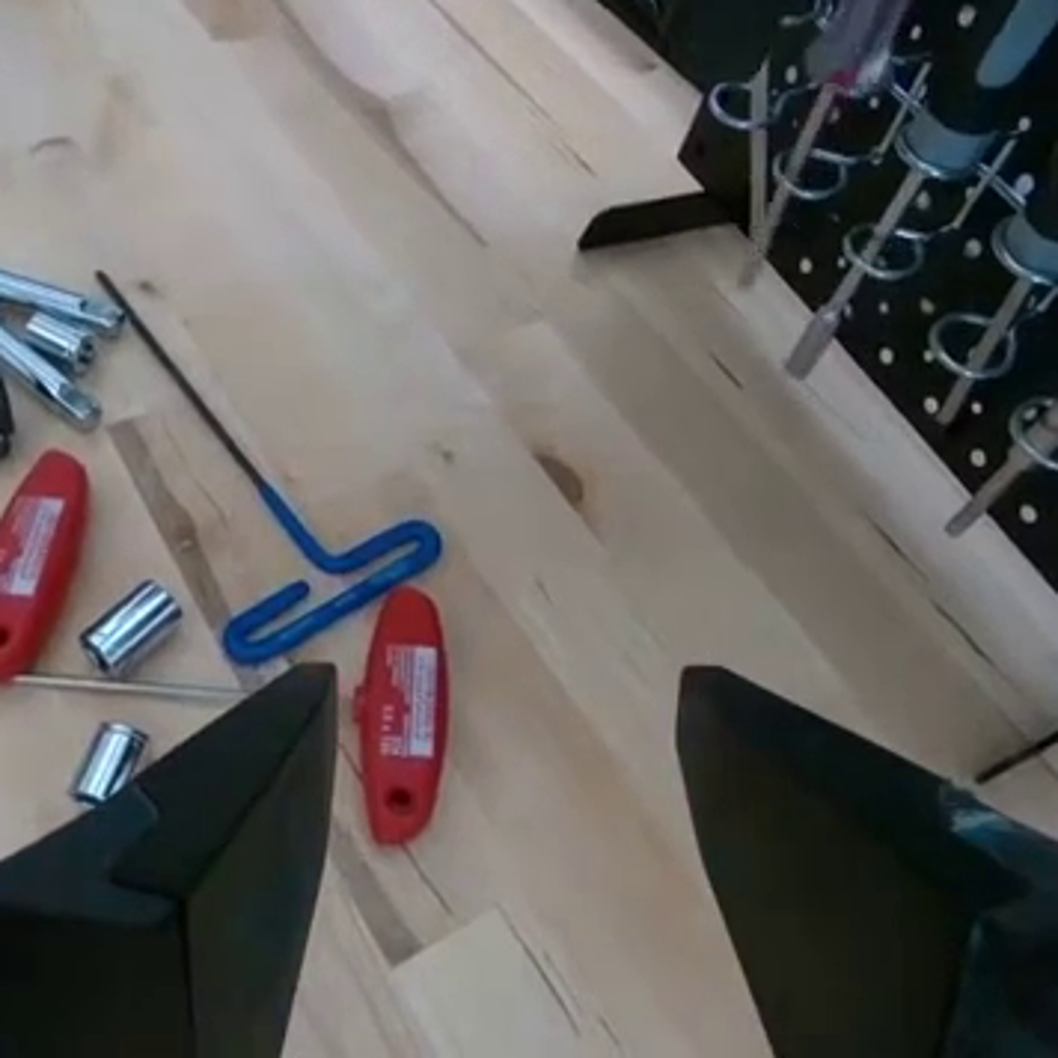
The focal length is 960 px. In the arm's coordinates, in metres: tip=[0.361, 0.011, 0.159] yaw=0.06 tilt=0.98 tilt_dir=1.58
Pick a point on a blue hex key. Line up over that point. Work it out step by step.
Blue hex key: pixel (337, 598)
Going straight down, the gripper lands at: (410, 976)
Offset right in the image ≈ -0.024 m
Offset up in the image ≈ 0.108 m
Image right, in the arm's axes = (cos(yaw), sin(yaw)) = (cos(0.06), sin(0.06)) = (0.998, 0.060)
Image up, in the arm's axes = (-sin(yaw), cos(yaw)) = (-0.060, 0.998)
Move = offset right * image right + offset up * image up = -0.024 * (0.998, 0.060) + 0.108 * (-0.060, 0.998) = (-0.030, 0.106) m
Goal = tip + move = (0.361, 0.011) + (-0.030, 0.106) = (0.331, 0.117) m
Length of the move = sqrt((-0.030)^2 + 0.106^2) = 0.110 m
Lined up before moving (within 0.02 m)? 0.110 >= 0.02, so no
